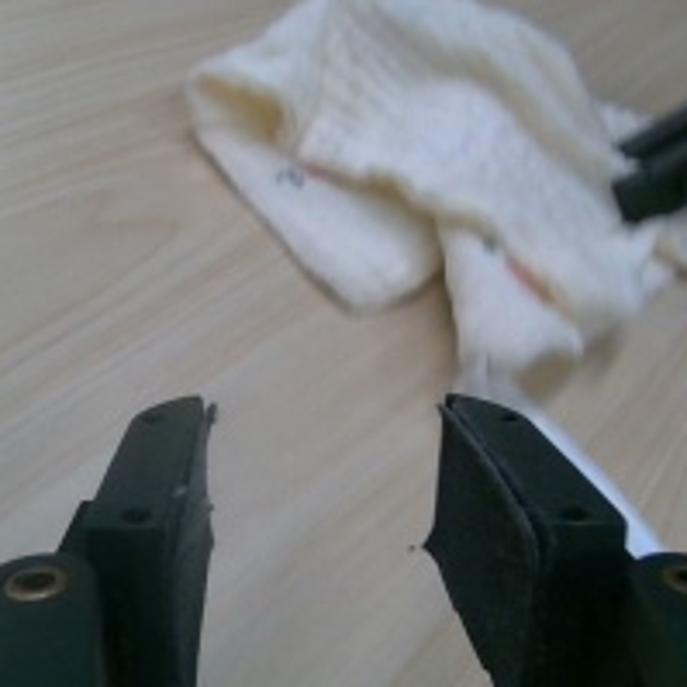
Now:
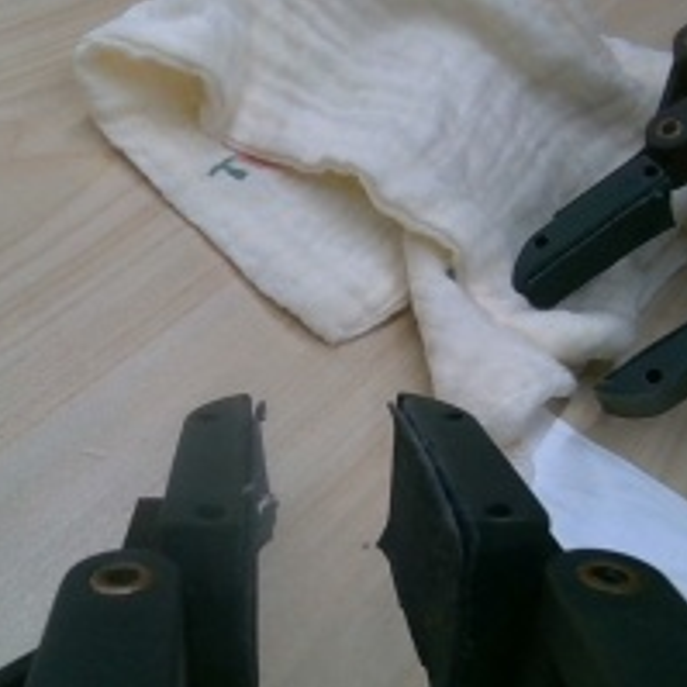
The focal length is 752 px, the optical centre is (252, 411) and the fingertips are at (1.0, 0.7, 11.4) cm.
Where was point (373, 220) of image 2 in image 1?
[406, 219]
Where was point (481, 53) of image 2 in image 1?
[502, 108]
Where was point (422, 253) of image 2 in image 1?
[454, 232]
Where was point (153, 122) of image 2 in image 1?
[239, 135]
